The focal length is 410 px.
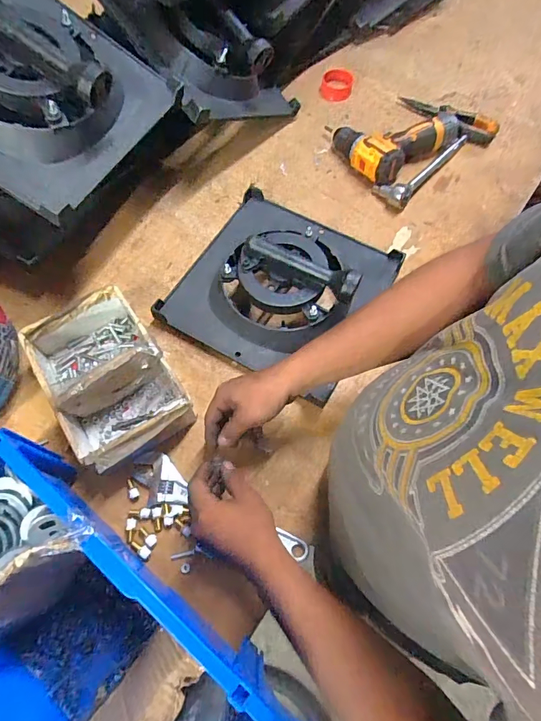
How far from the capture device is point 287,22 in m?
0.77

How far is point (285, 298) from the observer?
0.60 metres

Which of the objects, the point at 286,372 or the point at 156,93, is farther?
the point at 156,93

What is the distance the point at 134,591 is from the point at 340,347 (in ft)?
1.01

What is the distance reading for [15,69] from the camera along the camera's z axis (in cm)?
51.8

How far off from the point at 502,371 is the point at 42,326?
55.2 centimetres

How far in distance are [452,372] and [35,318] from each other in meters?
0.63

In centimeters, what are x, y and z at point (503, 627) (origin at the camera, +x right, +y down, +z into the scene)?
(10.6, 12.1, 18.4)

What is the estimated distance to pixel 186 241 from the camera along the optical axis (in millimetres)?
727

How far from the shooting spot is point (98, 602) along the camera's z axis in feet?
1.57

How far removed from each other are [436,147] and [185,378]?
2.131 ft

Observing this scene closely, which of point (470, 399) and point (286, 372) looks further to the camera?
point (286, 372)

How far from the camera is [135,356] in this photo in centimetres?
52.8

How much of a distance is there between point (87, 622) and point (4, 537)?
138mm

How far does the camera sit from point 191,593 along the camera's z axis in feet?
1.61

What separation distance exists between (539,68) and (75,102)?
986 mm

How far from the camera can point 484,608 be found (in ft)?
0.64

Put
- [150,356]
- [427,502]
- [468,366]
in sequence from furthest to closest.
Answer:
[150,356]
[468,366]
[427,502]

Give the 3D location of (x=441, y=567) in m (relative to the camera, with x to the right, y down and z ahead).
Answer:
(0.095, 0.116, 0.228)

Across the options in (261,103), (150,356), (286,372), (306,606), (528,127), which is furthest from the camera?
(528,127)

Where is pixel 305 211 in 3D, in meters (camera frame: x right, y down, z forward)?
(0.063, -0.270, 0.767)

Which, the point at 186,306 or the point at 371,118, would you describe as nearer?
the point at 186,306

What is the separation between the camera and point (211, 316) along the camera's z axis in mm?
649
